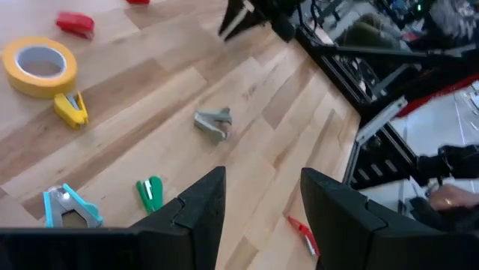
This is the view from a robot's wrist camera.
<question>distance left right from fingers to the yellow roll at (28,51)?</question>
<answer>23.9 centimeters to the left</answer>
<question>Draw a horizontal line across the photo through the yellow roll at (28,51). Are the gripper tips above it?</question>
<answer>no</answer>
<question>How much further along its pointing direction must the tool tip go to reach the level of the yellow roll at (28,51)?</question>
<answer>17.7 centimeters</answer>
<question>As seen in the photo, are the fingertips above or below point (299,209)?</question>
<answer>above</answer>
